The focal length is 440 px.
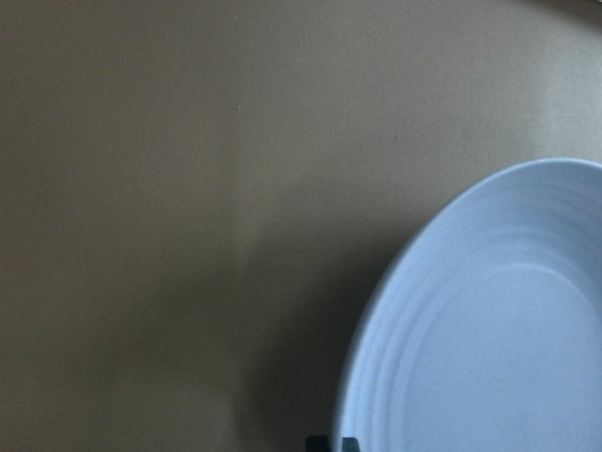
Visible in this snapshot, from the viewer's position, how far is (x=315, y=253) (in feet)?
0.636

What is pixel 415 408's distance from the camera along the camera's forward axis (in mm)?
187

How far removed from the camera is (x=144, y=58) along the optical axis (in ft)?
0.560

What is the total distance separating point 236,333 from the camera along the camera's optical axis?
0.182 meters

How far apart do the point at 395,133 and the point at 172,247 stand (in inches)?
4.50

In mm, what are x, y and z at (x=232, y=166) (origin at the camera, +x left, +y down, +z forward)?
(29, -26, 182)

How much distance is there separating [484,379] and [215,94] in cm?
17.3

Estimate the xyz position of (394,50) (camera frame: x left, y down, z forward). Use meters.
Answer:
(-0.044, -0.085, 0.208)

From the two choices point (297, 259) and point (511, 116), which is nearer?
point (297, 259)

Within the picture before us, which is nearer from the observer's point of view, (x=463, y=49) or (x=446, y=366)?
(x=446, y=366)

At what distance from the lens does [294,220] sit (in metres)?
0.191

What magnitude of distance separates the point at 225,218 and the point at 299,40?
3.35 inches

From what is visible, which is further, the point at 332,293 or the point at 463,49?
the point at 463,49

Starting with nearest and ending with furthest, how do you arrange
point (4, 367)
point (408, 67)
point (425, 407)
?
point (4, 367)
point (425, 407)
point (408, 67)

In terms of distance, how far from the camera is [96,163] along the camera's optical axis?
0.541 feet

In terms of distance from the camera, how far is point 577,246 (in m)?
0.211

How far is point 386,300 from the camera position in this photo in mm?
172

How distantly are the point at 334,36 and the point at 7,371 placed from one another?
0.187 meters

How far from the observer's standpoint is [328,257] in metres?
0.196

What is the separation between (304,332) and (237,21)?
5.34 inches

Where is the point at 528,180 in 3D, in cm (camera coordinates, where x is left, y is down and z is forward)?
(-9.6, -2.0, 18.4)

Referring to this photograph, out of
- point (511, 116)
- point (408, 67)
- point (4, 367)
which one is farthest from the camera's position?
point (511, 116)

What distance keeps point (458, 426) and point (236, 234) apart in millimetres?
130
